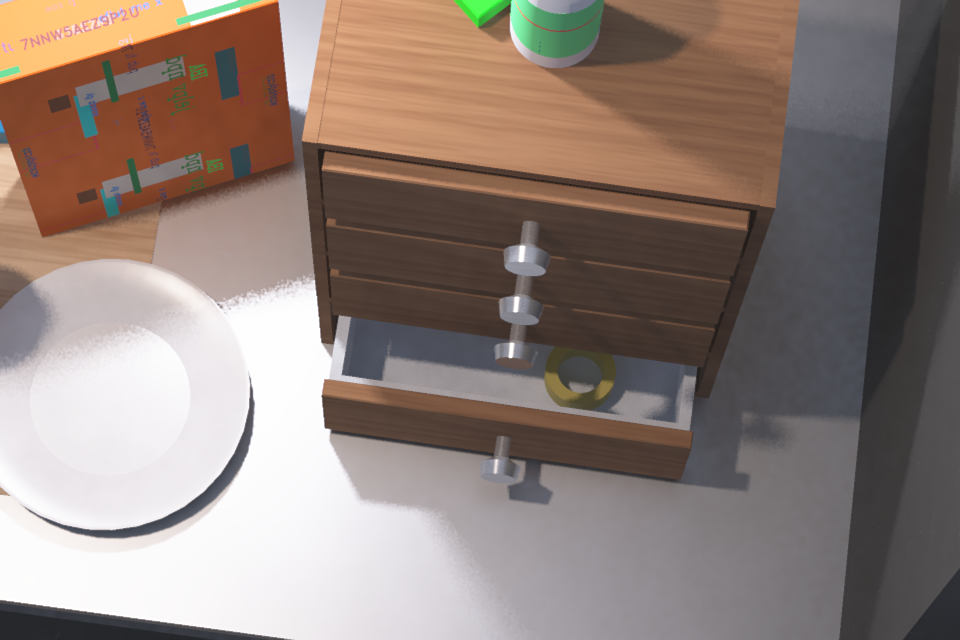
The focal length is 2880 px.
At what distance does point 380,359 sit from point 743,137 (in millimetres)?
422

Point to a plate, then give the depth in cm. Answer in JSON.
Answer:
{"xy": [116, 394], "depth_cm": 197.7}

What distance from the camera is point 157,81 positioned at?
6.010 feet

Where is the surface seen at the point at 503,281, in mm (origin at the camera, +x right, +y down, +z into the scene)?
(15, -24, 1784)

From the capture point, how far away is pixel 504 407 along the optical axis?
6.207 feet

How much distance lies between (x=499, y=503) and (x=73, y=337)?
316 mm

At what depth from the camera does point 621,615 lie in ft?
6.373

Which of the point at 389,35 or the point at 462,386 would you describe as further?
the point at 462,386

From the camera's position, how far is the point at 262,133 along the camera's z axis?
1970 millimetres

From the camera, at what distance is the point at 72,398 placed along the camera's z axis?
197.5cm

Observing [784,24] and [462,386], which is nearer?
[784,24]

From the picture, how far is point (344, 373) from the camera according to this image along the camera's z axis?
1941 millimetres

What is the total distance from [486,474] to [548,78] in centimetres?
35.5

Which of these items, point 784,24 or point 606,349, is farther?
point 606,349

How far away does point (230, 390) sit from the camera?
6.458 ft

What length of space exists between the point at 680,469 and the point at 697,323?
0.513 ft

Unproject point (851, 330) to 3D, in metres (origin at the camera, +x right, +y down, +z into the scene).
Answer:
(0.259, 0.007, 2.009)

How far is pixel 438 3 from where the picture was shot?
1667 millimetres
